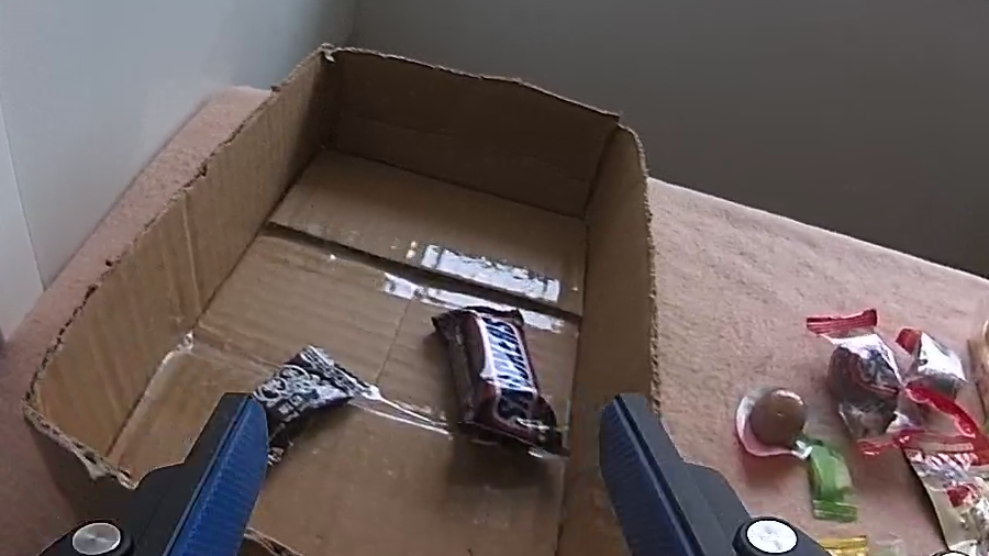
**Question:** Along the camera's depth axis, is the cardboard box at (388, 190) closer or farther than the black snack packet at (503, 403)?
**Answer:** farther

**Question:** To put the black snack packet at (503, 403) at the cardboard box at (388, 190), which way in the frame must it move? Answer with up or down.
**Answer:** up

**Question:** Is the black snack packet at (503, 403) wider than 6.5 centimetres in width?
**Answer:** nope

